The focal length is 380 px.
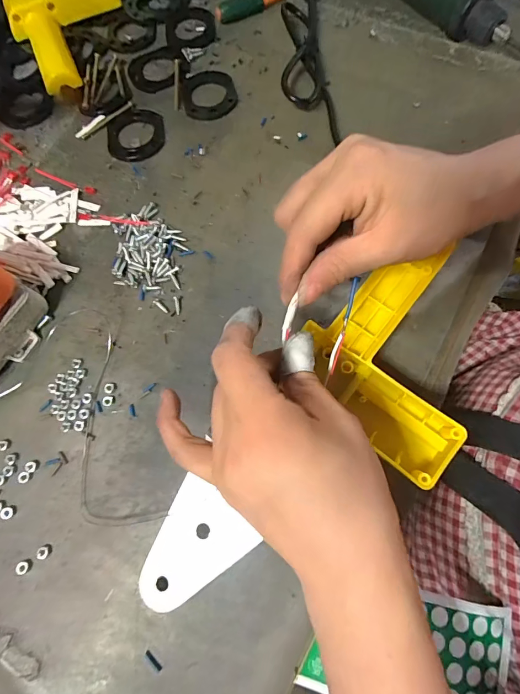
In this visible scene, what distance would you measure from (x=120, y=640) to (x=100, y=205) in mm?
311

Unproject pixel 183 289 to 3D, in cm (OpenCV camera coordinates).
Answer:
(-5.9, -4.5, 29.2)

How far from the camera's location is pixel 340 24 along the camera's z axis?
0.365 m

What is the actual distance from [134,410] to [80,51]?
1.259ft

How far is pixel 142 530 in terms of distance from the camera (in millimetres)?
243

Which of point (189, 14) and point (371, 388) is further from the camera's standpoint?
point (189, 14)

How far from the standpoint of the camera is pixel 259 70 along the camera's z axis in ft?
1.176

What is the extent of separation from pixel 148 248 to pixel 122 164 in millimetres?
97

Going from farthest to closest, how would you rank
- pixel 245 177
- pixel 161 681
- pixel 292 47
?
pixel 292 47 > pixel 245 177 > pixel 161 681

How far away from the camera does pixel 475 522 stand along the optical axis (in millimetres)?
253

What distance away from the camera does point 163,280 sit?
294mm

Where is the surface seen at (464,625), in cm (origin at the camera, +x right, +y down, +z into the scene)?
(12.0, 16.2, 22.2)

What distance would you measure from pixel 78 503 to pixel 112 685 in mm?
100

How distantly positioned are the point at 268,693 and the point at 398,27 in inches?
21.44

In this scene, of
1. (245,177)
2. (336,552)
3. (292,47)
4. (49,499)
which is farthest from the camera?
(292,47)

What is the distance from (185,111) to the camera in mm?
348

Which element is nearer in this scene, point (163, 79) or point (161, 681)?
point (161, 681)

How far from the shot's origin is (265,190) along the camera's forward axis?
31.5 cm

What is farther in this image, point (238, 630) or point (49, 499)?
point (49, 499)

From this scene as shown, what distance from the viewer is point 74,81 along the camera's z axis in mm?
347

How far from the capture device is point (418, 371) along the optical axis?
259 millimetres

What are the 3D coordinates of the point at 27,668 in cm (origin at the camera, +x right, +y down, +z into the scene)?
(-13.1, 18.1, 22.6)

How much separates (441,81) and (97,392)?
1.330 ft
